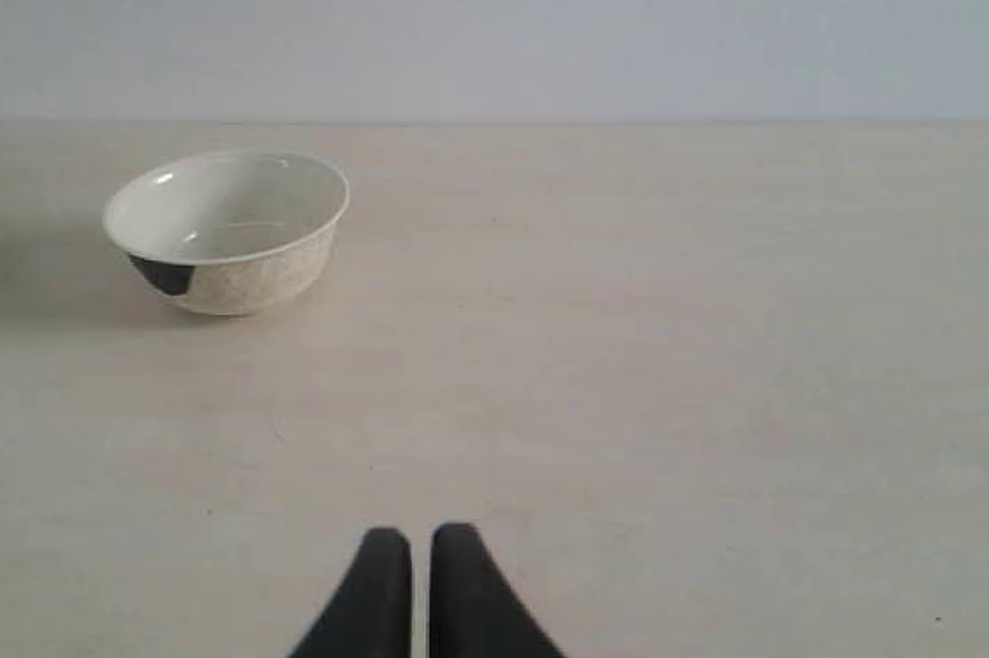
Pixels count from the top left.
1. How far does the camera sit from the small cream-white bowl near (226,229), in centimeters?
50.3
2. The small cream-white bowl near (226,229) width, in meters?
0.111
